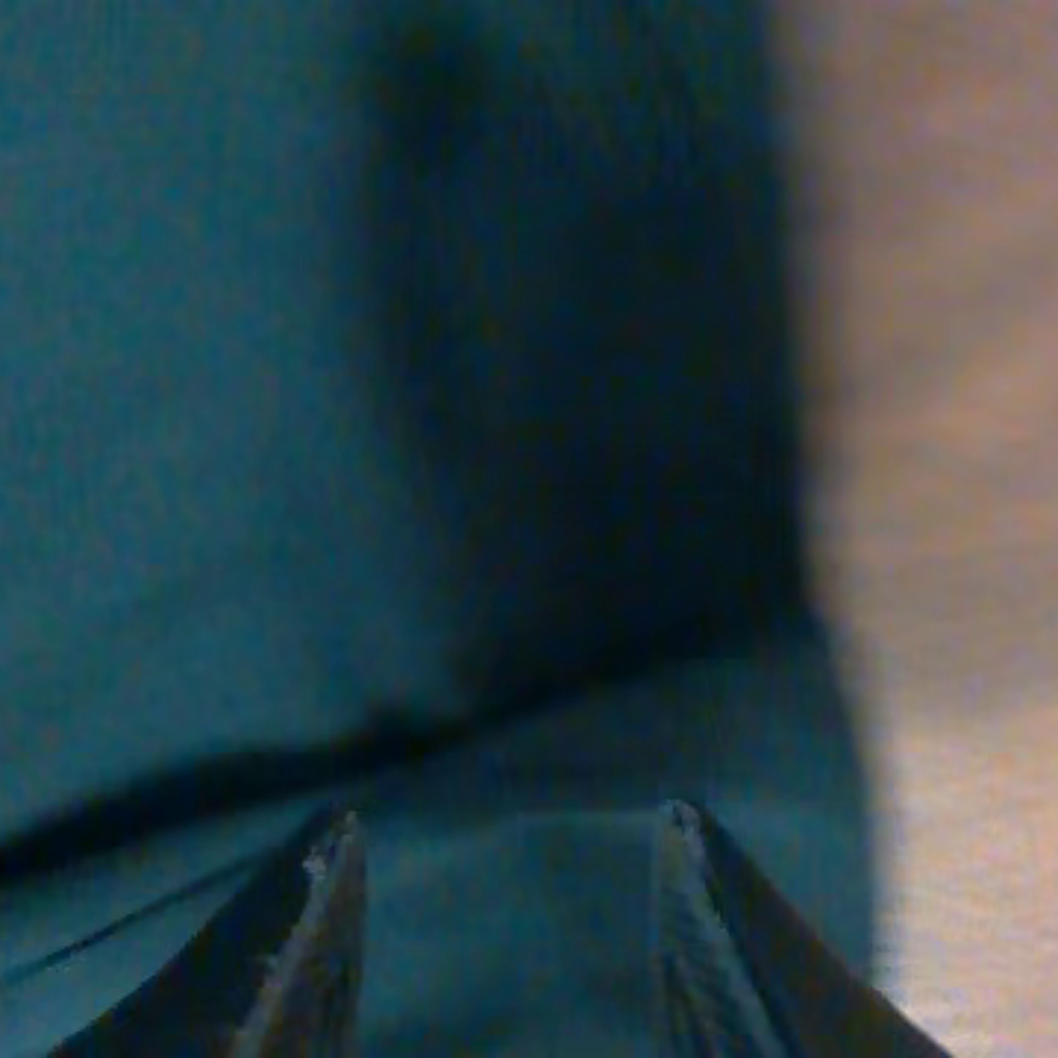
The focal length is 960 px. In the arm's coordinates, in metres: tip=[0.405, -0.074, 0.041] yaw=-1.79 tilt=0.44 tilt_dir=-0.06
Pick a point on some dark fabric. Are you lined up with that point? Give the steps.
Dark fabric: at (186, 486)
Going straight down, the gripper lands at: (533, 754)
Offset right in the image ≈ -0.055 m
Offset up in the image ≈ 0.040 m
Image right, in the arm's axes = (cos(yaw), sin(yaw)) = (cos(-1.79), sin(-1.79)) = (-0.217, -0.976)
Image up, in the arm's axes = (-sin(yaw), cos(yaw)) = (0.976, -0.217)
Move = offset right * image right + offset up * image up = -0.055 * (-0.217, -0.976) + 0.040 * (0.976, -0.217) = (0.051, 0.045) m
Target = tip + move = (0.405, -0.074) + (0.051, 0.045) = (0.456, -0.029) m
Length of the move = sqrt(0.051^2 + 0.045^2) = 0.068 m
Lined up (within 0.02 m)? 0.068 >= 0.02, so no
